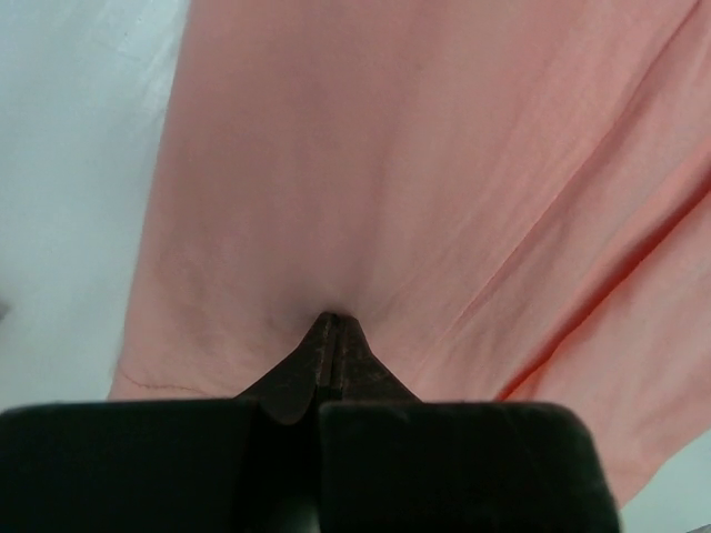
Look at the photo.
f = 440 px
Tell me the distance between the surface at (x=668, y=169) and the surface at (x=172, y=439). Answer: Looks like 14.7 cm.
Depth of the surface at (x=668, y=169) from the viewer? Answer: I'd say 12.6 cm.
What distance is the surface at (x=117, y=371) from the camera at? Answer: Close to 15.7 cm.
